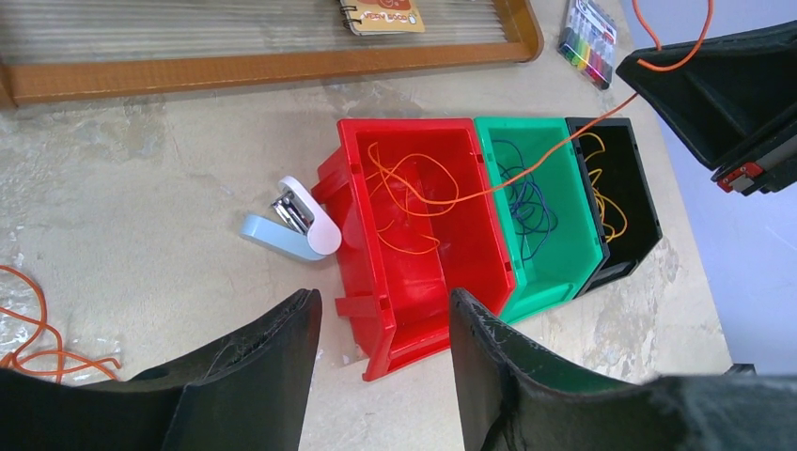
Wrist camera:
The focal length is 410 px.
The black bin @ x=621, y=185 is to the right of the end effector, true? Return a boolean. True
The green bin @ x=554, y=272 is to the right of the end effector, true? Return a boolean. True
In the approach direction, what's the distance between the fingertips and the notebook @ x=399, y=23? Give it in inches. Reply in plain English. The approach-axis offset between the TCP and the notebook @ x=399, y=23 is 12.2 inches.
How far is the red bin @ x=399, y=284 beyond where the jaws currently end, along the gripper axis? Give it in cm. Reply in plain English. Moving straight along its axis, the tool tip reaches the level of the red bin @ x=399, y=284 after 12.1 centimetres.
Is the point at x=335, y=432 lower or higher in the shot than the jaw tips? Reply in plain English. The point at x=335, y=432 is lower in the shot.
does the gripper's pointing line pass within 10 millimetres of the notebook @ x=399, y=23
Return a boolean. False
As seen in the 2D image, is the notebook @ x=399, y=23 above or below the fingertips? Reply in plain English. In the 2D image, the notebook @ x=399, y=23 is above the fingertips.
